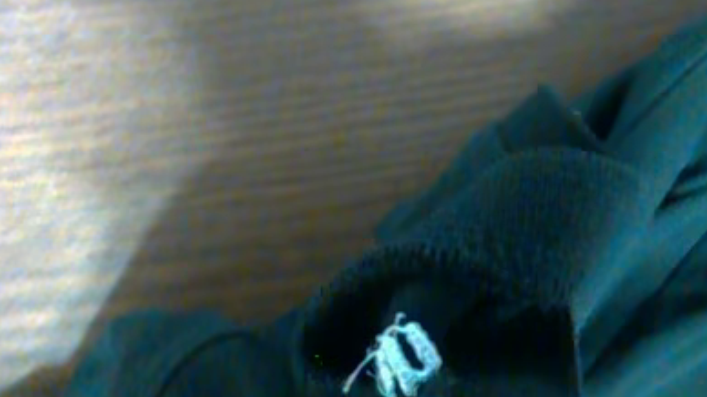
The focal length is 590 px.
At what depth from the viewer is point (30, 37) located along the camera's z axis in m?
0.24

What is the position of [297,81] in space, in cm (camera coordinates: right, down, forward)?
(-2.2, -4.8, 25.3)

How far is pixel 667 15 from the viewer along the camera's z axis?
275 mm

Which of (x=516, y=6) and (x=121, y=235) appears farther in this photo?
(x=516, y=6)

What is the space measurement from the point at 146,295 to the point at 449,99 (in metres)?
0.15

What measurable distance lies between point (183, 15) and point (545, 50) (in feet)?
0.51

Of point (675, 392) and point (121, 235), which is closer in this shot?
point (121, 235)

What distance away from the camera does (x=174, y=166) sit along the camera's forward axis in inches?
9.71

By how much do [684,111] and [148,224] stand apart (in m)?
0.23

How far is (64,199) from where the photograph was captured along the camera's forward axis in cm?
24.1

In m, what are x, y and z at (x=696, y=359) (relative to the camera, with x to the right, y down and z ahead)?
(0.169, 0.079, 0.268)

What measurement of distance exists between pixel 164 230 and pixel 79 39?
78 mm

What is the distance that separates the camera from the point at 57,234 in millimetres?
241

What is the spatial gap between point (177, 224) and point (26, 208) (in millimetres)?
54

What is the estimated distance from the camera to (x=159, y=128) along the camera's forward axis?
24.6 cm

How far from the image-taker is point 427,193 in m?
0.25

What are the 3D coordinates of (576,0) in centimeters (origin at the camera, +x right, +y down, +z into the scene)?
(10.3, -9.1, 26.9)

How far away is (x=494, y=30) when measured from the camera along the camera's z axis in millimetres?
264

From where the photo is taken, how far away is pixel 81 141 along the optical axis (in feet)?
0.80

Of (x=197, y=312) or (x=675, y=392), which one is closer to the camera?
(x=197, y=312)

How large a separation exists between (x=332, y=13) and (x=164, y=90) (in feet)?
0.24
